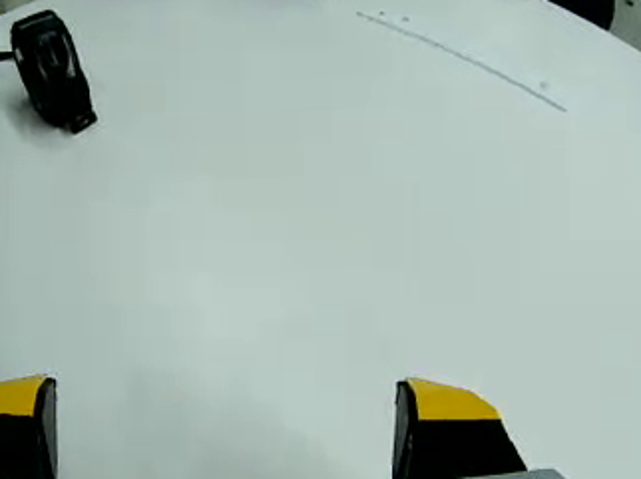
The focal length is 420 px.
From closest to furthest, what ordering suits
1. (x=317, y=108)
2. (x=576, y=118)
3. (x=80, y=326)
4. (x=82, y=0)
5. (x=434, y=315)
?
(x=80, y=326) → (x=434, y=315) → (x=317, y=108) → (x=576, y=118) → (x=82, y=0)

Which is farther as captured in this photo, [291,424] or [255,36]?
[255,36]

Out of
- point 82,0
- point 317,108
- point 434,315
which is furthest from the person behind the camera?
point 82,0

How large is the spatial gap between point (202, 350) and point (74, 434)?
2.84 inches

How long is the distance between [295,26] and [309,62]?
0.276 feet

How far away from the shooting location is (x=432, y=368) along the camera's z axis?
197 mm

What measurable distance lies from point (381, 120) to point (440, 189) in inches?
3.10

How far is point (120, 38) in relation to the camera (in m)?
0.37

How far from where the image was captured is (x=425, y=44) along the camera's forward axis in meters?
0.41

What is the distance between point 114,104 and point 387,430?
298mm

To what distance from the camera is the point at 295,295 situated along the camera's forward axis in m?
0.21

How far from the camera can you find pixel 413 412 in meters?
0.09

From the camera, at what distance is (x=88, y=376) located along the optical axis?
16.9cm

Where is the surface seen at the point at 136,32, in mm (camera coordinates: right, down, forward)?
(-192, -222, 382)

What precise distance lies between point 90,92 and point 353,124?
0.22 meters

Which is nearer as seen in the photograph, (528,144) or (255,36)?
(528,144)

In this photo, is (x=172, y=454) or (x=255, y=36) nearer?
(x=172, y=454)

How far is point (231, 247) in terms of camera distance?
226mm

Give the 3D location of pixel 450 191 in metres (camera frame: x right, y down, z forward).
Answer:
(0.089, -0.029, 0.274)

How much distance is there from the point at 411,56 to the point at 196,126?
233mm

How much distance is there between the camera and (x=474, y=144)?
1.018 ft

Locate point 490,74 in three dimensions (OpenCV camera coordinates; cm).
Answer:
(18.4, -15.9, 38.9)

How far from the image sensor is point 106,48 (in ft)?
1.17
